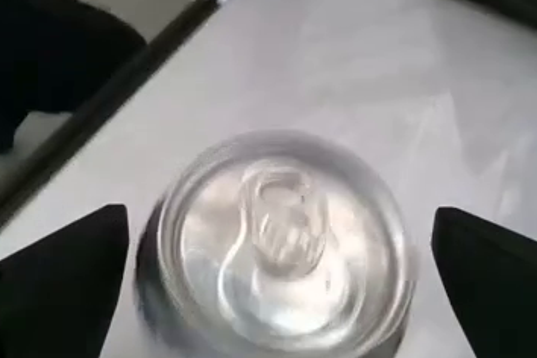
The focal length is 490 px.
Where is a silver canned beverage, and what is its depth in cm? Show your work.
Pixel: (273, 275)
Endpoints: (135, 273), (413, 273)
Apparent size = 413 - 135 = 278 px
Physical size ≈ 5.8 cm
Depth = focal length * physical size / apparent size = 490 * 5.8 / 278 = 10.2 cm
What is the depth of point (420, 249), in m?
0.24
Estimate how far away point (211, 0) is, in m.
0.33
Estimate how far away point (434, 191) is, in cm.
26.3
